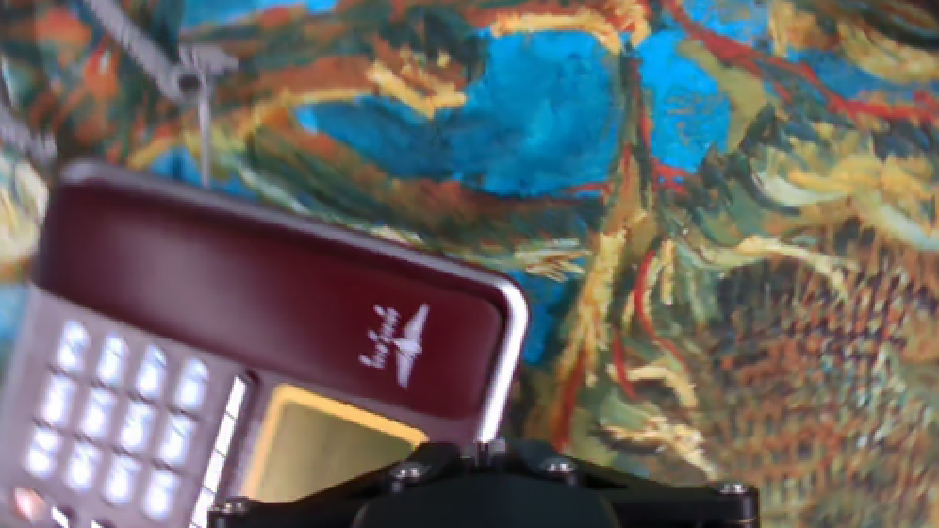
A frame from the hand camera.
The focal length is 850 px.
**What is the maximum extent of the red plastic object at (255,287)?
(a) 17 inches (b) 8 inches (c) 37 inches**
(b) 8 inches

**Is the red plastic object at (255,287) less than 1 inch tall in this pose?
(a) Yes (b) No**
(b) No

